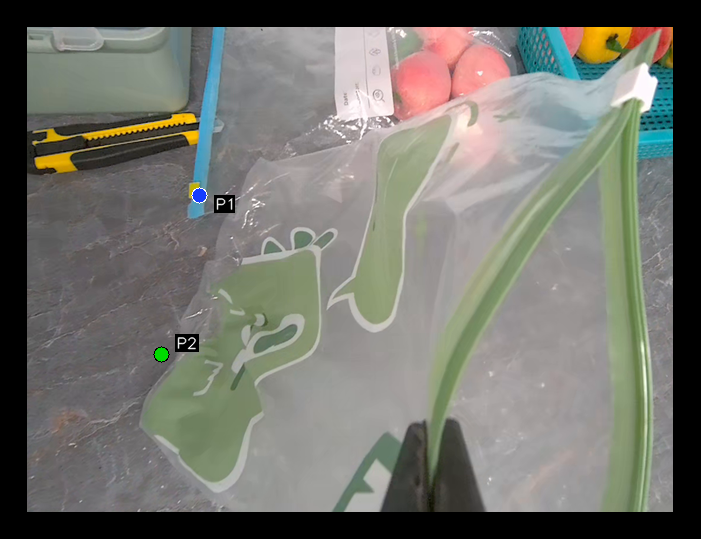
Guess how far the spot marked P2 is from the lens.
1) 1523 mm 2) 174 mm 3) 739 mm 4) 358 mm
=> 4
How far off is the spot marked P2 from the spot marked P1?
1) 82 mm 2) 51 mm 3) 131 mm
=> 3
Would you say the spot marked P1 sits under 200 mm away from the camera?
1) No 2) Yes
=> 1
